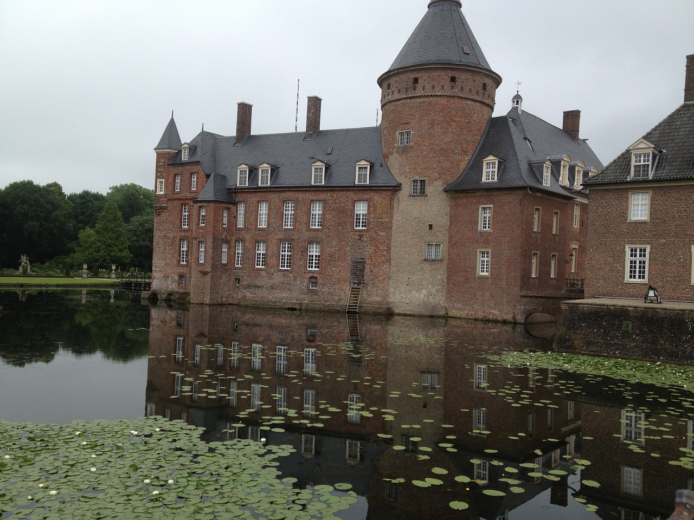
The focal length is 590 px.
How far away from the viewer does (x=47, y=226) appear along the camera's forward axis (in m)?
68.9

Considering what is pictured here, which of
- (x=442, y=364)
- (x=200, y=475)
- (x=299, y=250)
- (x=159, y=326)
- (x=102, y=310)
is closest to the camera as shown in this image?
(x=200, y=475)

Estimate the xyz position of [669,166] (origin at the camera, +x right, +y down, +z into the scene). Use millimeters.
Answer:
(11523, -3363, 21078)

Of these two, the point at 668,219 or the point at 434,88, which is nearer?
the point at 668,219

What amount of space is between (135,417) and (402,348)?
9725 millimetres

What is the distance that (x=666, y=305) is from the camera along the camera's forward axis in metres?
17.7

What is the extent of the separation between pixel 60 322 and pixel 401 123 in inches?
739

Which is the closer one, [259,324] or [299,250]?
[259,324]

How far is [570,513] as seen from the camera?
247 inches

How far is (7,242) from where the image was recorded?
67250 millimetres

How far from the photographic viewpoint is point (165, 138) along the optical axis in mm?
38844

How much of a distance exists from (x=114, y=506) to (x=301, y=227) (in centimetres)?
2829

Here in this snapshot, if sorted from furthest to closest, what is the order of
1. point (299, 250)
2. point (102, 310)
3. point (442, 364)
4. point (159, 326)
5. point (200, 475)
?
point (299, 250) > point (102, 310) > point (159, 326) > point (442, 364) > point (200, 475)

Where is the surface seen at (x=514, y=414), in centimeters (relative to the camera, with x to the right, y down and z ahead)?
(281, 260, 991)

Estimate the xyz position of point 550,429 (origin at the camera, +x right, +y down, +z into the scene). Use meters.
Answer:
(3.17, 2.65, 9.22)

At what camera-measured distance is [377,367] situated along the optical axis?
13.9 metres

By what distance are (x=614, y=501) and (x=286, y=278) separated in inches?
1107

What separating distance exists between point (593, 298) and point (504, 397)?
12350mm

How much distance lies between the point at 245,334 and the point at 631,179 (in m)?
14.9

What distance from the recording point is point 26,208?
66.8 m

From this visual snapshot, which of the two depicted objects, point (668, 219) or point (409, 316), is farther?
point (409, 316)

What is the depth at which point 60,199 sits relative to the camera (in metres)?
72.1

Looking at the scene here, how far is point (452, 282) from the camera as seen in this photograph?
29531 millimetres
